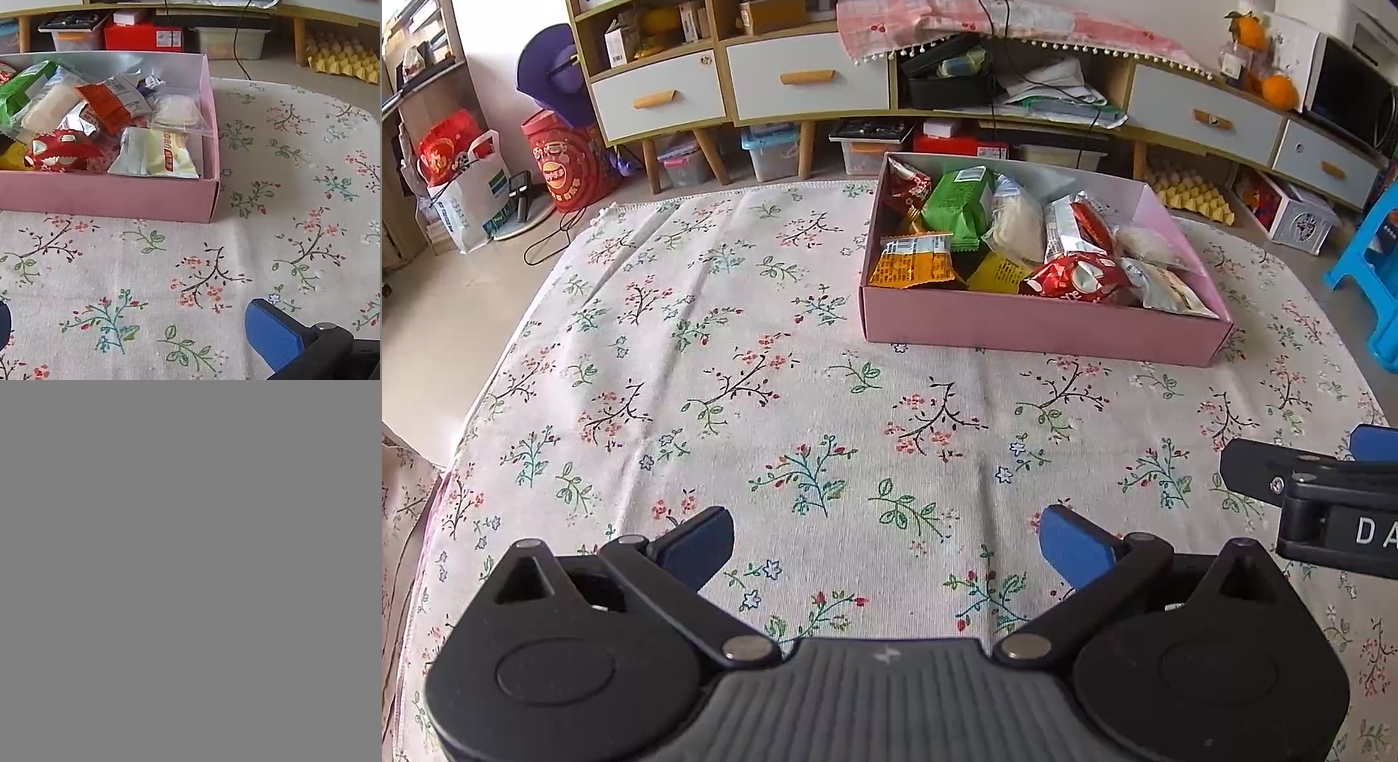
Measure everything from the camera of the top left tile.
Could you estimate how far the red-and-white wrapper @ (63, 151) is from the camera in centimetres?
26.1 cm
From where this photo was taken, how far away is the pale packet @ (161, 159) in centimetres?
28.0 cm
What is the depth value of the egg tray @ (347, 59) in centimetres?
114.4 cm
